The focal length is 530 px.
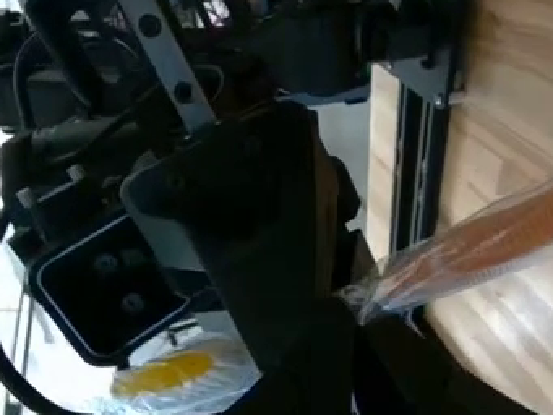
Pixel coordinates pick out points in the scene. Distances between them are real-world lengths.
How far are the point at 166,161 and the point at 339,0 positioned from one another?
347mm

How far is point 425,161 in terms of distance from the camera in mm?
559

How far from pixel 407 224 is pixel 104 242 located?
50.7 centimetres

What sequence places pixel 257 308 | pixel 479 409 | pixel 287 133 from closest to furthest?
pixel 479 409
pixel 257 308
pixel 287 133

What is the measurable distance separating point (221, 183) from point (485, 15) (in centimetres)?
37.5

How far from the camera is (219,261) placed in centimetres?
14.0

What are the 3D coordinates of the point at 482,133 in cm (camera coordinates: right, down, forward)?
(18.9, -6.8, 47.2)

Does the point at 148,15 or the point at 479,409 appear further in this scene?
the point at 148,15

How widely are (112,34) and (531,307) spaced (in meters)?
0.426

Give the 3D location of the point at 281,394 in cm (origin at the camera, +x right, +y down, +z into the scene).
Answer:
(0.1, 2.3, 6.4)

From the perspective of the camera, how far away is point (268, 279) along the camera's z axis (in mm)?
131

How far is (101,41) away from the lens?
163 mm

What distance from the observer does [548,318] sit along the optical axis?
0.432 m

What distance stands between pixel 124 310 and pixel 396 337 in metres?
0.134

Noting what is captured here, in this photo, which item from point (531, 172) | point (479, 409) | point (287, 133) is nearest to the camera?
point (479, 409)

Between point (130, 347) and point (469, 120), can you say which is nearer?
point (130, 347)

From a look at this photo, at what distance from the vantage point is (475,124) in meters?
0.480

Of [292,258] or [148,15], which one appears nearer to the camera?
[292,258]

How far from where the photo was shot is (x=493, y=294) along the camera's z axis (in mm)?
507

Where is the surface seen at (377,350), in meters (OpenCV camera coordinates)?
(0.015, 0.022, 0.078)

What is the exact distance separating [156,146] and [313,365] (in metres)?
0.119

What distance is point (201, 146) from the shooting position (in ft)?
0.486

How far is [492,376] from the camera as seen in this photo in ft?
1.777
